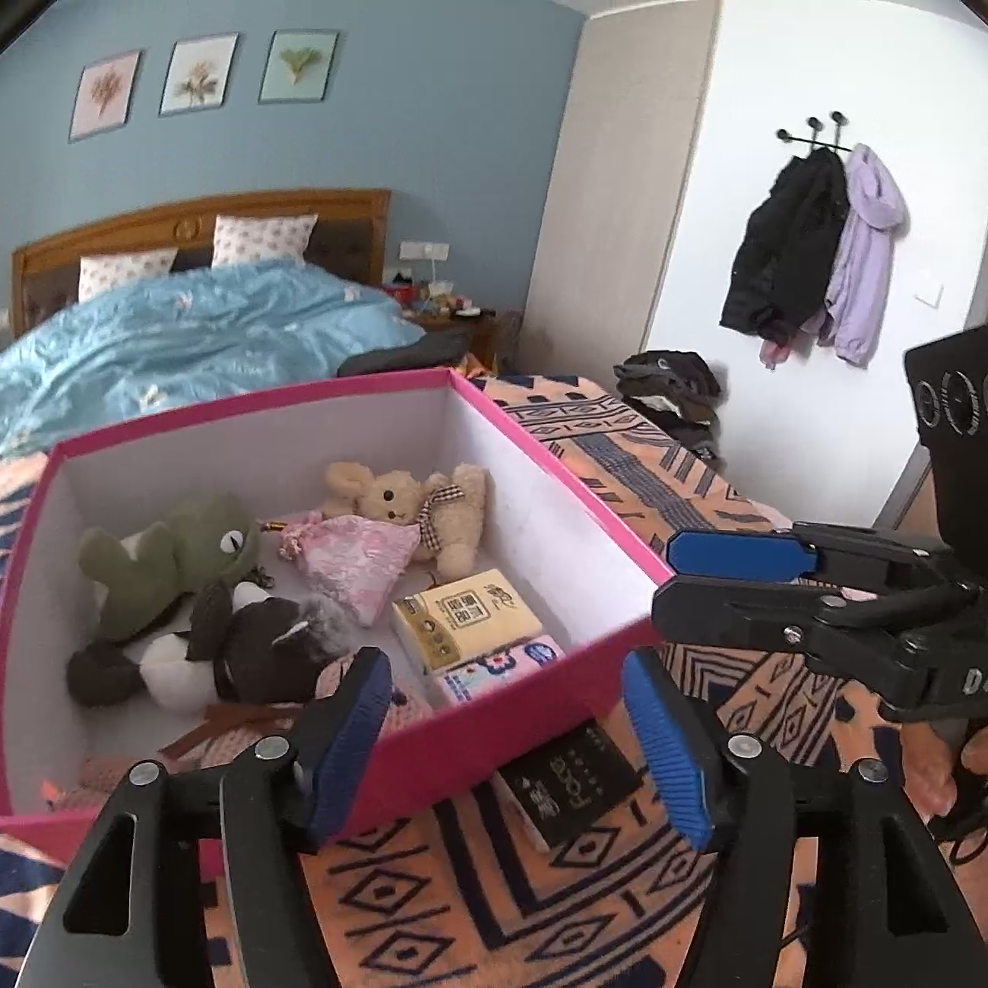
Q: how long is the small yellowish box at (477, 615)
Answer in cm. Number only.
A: 7.4
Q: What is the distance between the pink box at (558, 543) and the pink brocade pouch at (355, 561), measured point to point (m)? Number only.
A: 0.118
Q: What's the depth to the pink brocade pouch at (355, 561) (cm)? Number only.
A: 26.2
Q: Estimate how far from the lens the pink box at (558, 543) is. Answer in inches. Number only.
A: 10.4
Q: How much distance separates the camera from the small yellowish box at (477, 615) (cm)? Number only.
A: 26.0
